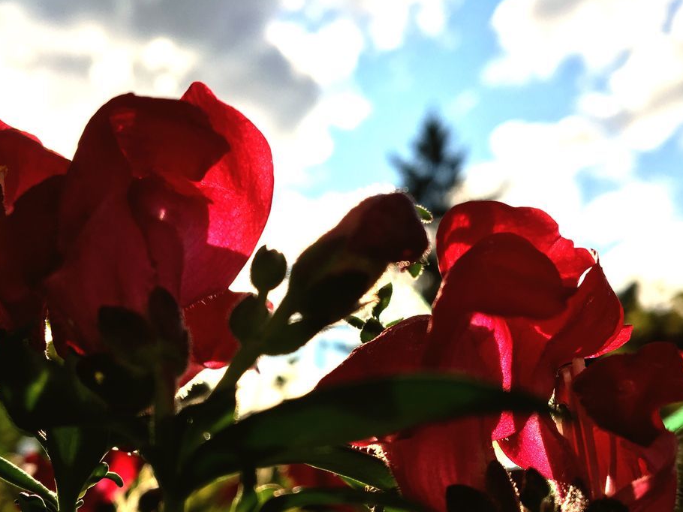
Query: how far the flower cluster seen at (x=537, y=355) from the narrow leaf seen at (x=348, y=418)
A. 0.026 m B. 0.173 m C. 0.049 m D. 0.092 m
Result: C
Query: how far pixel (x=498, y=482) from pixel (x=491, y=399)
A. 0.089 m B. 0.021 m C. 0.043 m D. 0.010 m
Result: C
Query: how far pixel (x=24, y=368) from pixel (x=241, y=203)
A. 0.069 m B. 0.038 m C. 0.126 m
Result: B
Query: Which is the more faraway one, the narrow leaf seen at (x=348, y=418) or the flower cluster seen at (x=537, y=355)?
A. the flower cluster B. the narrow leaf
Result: A
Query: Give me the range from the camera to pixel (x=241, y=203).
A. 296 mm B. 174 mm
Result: B
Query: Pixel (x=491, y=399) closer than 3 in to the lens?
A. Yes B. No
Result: B
